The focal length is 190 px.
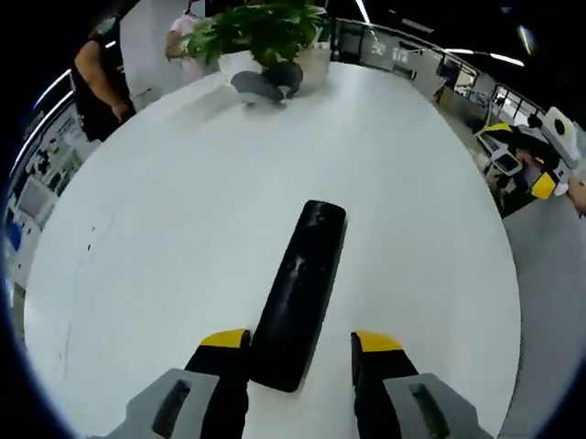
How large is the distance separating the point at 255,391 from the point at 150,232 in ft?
0.620

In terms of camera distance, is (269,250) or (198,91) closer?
(269,250)

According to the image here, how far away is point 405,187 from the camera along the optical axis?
21.0cm

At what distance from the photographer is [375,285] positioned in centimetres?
14.7

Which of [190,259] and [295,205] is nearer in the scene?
[190,259]

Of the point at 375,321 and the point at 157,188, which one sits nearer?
the point at 375,321

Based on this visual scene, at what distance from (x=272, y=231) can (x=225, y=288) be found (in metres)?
0.064

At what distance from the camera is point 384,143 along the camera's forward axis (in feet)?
0.859

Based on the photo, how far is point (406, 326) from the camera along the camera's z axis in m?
0.128

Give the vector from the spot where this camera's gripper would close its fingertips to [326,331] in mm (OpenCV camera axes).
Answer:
(20, 20, 5)

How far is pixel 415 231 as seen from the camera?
176 mm

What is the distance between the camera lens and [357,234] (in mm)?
172

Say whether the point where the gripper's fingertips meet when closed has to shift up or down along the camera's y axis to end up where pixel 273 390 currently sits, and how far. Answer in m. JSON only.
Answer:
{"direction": "down", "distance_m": 0.060}

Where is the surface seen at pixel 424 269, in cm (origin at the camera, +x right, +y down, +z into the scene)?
(11.5, 3.2, 15.4)

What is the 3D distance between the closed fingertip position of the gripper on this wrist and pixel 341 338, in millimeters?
40

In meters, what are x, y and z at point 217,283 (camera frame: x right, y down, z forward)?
(-0.070, 0.040, 0.144)

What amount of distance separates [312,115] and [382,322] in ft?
1.091

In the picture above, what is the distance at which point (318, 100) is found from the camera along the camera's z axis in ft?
1.151

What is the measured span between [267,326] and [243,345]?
0.075 feet

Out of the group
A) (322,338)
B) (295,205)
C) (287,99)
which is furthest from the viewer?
(287,99)

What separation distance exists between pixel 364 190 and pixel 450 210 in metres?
0.125

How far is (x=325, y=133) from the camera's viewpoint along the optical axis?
10.45 inches

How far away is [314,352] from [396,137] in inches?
13.35

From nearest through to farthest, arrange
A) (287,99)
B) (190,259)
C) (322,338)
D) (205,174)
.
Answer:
(322,338)
(190,259)
(205,174)
(287,99)

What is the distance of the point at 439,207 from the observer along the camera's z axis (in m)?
0.197

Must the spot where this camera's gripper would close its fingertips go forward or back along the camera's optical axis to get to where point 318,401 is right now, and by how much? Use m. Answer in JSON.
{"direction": "back", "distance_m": 0.024}

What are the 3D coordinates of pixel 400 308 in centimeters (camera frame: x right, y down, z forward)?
(8.0, 6.0, 13.6)
